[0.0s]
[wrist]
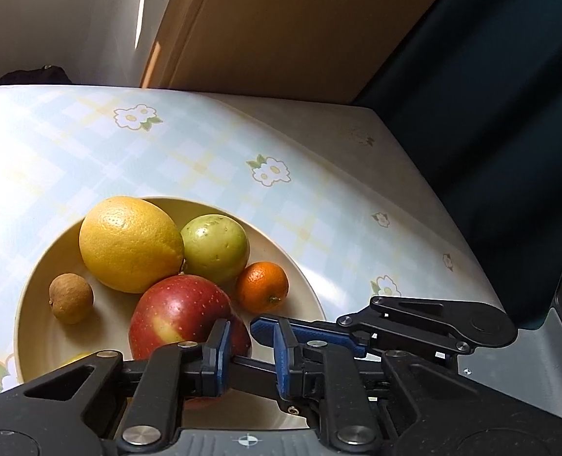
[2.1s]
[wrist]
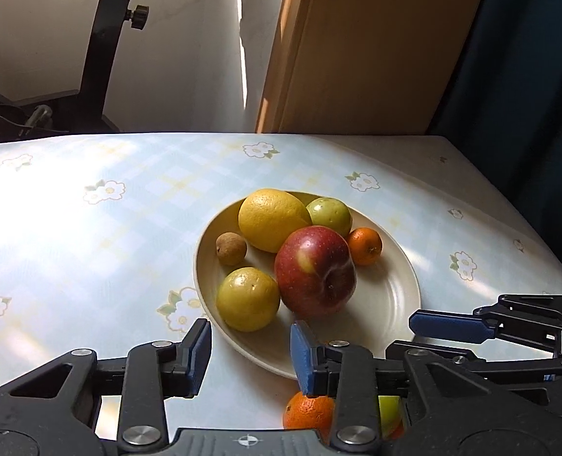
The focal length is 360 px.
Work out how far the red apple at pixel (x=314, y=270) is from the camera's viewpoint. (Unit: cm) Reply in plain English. I'd say 25 centimeters.
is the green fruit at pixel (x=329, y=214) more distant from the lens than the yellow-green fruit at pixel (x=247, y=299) yes
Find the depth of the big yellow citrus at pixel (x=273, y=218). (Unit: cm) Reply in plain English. It's 30 centimeters away.
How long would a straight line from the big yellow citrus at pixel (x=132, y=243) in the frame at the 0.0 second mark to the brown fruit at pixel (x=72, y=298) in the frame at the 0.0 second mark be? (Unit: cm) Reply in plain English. 5 centimeters
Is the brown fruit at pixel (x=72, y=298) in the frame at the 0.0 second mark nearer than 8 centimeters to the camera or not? no
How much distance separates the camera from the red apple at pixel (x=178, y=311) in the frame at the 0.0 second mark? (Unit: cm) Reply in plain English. The red apple at pixel (x=178, y=311) in the frame at the 0.0 second mark sits about 15 centimeters away.
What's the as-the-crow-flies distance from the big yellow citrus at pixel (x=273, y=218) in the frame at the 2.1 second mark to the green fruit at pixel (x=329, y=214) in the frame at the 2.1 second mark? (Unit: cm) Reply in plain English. The distance is about 6 centimeters.
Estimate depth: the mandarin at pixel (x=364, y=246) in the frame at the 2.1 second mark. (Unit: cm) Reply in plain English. It's roughly 33 centimeters from the lens.
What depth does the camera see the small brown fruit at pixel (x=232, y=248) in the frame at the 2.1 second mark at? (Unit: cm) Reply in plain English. 30 centimeters from the camera.
